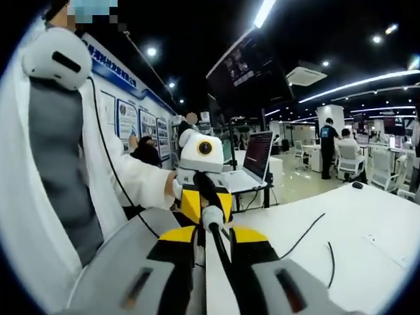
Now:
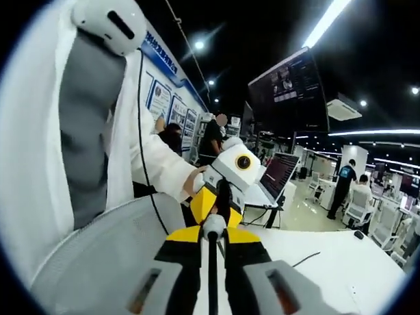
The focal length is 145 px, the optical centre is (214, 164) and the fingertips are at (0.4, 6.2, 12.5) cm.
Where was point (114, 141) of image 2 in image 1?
[91, 172]
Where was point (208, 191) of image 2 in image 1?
[189, 191]
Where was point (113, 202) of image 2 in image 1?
[109, 230]
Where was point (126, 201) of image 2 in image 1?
[119, 227]
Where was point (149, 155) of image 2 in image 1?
[125, 175]
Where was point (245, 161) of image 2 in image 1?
[207, 146]
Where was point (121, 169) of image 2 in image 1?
[106, 197]
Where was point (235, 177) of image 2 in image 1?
[206, 165]
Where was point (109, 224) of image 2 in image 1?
[112, 252]
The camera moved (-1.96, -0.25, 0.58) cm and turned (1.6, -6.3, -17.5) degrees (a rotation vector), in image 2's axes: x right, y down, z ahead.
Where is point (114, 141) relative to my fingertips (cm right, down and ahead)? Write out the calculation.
In image 1: (91, 172)
Lens distortion: too large to triangulate
Depth by eye ~ 21.3 cm
Right of the camera ~ -18.0 cm
Down from the camera ~ -4.1 cm
Offset = (right, down, depth) - fingertips = (-18.0, -4.1, 21.3) - (0.4, 6.2, 12.5) = (-18.4, -10.3, 8.8) cm
Between the fingers? no
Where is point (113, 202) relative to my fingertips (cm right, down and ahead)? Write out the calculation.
In image 1: (109, 230)
Lens distortion: too large to triangulate
Depth by eye ~ 21.0 cm
Right of the camera ~ -18.4 cm
Down from the camera ~ 7.0 cm
Offset = (right, down, depth) - fingertips = (-18.4, 7.0, 21.0) - (0.4, 6.2, 12.5) = (-18.8, 0.8, 8.5) cm
Between the fingers? no
